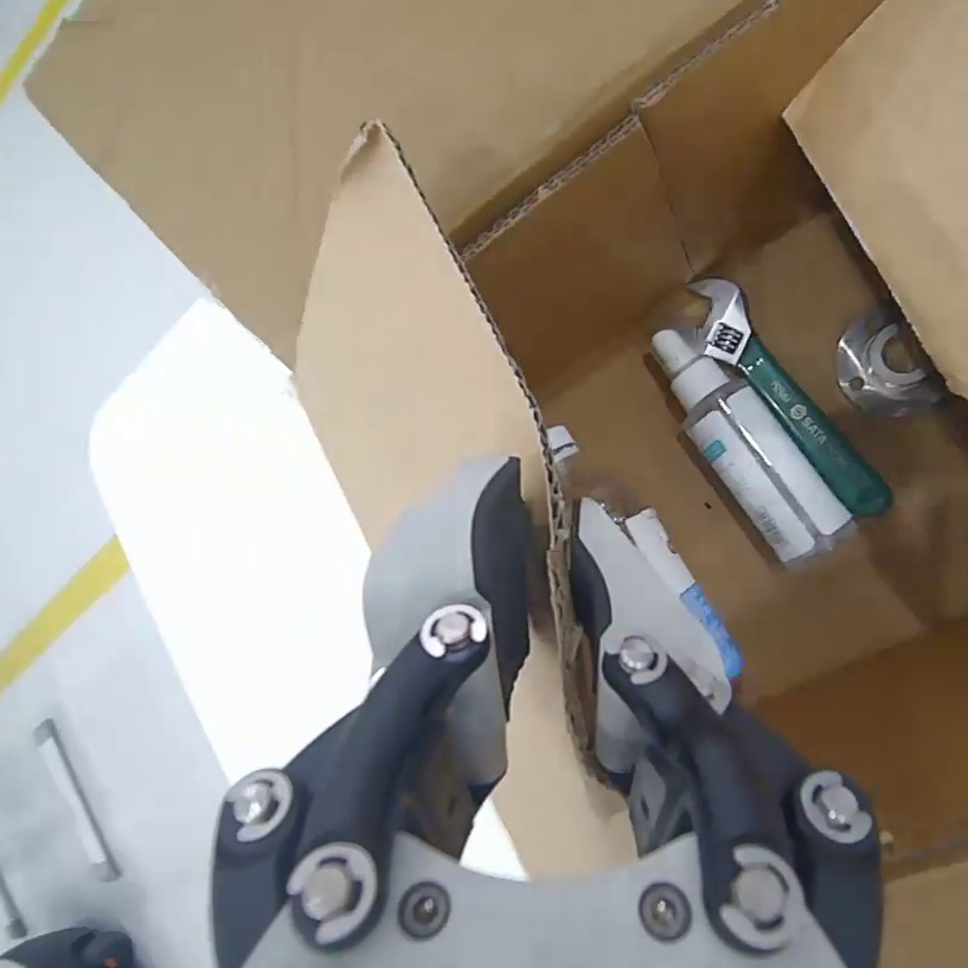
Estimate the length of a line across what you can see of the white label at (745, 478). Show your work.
True size ≈ 8.6 cm
Opposite edges: (701, 418), (803, 555)
Apparent size = √((803 - 701)² + (555 - 418)²) = 171 px
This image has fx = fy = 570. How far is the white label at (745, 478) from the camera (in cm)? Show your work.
Depth = focal length · true size / apparent size = 570 · 8.6 / 171 = 28.7 cm
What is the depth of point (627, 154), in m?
0.19
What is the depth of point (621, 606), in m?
0.10
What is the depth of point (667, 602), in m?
0.10
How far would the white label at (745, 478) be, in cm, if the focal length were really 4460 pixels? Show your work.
Depth = focal length · true size / apparent size = 4460 · 8.6 / 171 = 224.3 cm
